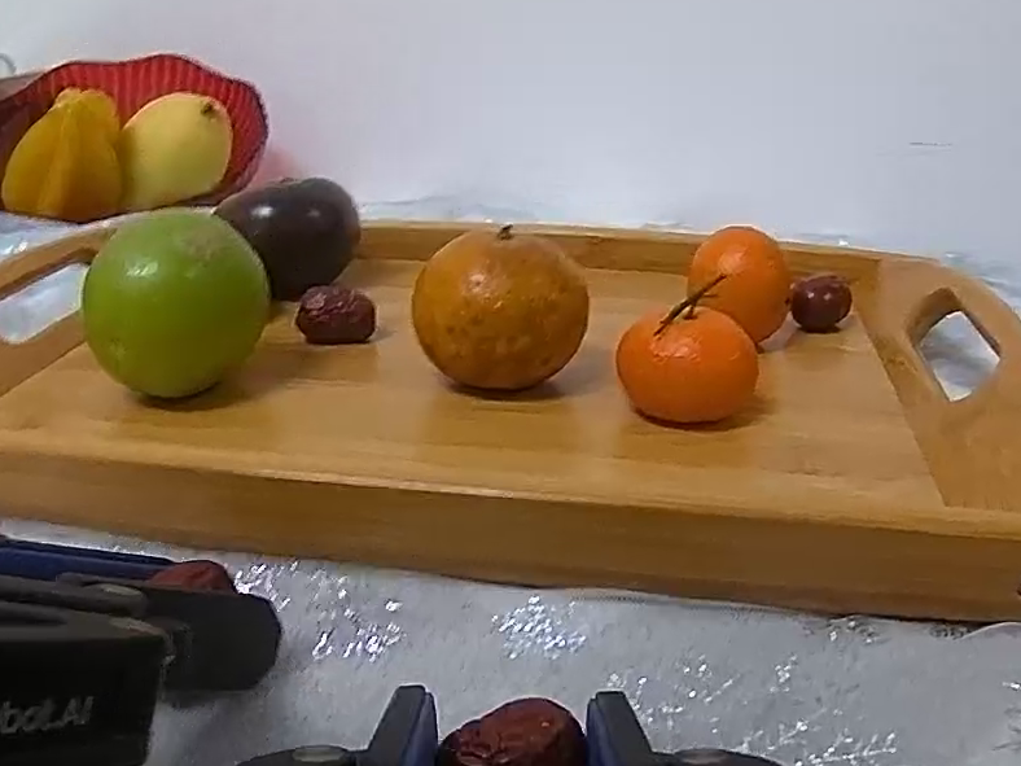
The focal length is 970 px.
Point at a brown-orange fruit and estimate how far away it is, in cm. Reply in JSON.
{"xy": [499, 309], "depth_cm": 27.4}
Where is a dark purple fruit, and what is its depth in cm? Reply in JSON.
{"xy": [297, 230], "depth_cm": 37.2}
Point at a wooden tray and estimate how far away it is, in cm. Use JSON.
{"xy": [474, 504], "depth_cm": 20.7}
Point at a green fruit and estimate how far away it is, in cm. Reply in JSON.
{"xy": [174, 302], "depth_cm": 26.7}
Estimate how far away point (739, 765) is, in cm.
9.8
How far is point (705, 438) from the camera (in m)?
0.270
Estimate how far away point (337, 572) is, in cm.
22.1
